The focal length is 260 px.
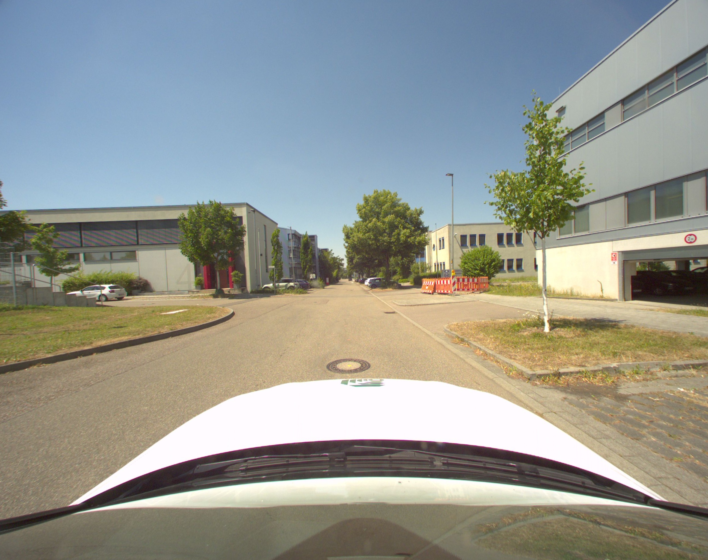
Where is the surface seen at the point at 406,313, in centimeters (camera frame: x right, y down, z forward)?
(199, 146, 1109)

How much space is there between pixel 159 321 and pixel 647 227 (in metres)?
21.4

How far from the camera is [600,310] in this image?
859 cm

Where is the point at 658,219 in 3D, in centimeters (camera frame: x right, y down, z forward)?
(1404, -270, 1243)

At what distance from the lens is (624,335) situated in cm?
540

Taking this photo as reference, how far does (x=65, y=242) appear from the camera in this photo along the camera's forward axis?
28.2 metres

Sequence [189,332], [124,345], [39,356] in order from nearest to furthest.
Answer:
[39,356], [124,345], [189,332]

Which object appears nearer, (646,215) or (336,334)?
(336,334)

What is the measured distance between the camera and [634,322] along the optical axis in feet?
21.5

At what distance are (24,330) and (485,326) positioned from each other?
1290 cm

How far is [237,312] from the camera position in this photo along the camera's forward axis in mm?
12848

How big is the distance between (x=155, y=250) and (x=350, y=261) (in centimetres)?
3891

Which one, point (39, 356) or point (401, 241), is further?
point (401, 241)

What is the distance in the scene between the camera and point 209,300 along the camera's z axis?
71.6 feet

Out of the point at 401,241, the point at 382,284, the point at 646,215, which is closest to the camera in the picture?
the point at 646,215

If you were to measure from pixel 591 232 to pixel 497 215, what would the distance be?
47.0 feet

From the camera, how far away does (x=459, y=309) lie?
37.5 feet

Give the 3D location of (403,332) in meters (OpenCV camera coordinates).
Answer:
(1.23, 1.51, 7.44)

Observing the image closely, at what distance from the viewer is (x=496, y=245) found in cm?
3502

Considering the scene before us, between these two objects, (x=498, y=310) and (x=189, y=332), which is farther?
(x=498, y=310)

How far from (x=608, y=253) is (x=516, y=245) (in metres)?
21.7

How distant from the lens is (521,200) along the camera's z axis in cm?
573

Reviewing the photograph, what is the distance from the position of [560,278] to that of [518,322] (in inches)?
583
